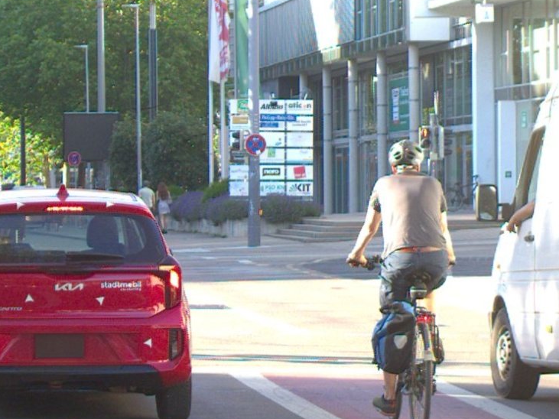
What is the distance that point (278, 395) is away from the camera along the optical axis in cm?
1911

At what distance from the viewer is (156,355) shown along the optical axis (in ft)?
53.3

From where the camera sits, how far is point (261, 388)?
19753 mm

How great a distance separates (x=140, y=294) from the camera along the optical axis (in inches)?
639

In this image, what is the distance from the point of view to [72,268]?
16254 mm

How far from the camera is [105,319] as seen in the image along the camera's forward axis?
16.2 m

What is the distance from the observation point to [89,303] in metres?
16.2

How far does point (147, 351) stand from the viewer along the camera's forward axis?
16215mm

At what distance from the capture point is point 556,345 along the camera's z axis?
59.7 ft
